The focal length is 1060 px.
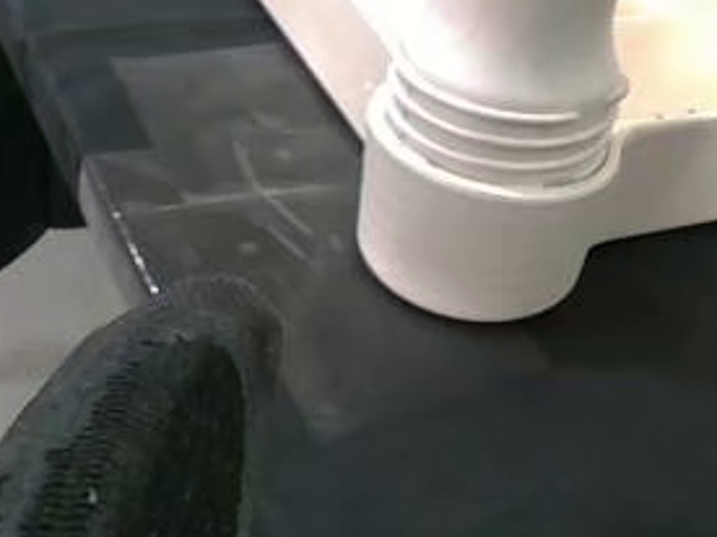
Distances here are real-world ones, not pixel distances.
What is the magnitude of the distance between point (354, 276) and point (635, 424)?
0.220 feet

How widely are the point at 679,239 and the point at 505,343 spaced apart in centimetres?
6.1

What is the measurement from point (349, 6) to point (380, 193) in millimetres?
66

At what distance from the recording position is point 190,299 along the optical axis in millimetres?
93

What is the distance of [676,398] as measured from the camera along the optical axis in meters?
0.215

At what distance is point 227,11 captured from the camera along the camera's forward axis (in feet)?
1.029

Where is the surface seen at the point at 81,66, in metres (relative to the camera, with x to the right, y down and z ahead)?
(-0.072, -0.053, 0.280)

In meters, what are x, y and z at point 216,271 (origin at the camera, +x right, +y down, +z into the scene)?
(-0.029, 0.000, 0.227)

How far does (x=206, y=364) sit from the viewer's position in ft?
0.286

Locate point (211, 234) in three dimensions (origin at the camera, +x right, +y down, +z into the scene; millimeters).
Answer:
(-32, -8, 235)

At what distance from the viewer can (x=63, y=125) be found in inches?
10.33

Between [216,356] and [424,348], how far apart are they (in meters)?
0.131

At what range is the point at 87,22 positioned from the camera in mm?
298

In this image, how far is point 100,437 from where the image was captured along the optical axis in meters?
0.075

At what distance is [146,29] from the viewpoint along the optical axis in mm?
299

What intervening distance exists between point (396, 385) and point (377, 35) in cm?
8.6

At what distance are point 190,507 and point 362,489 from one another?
0.112 meters

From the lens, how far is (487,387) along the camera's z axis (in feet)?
0.692
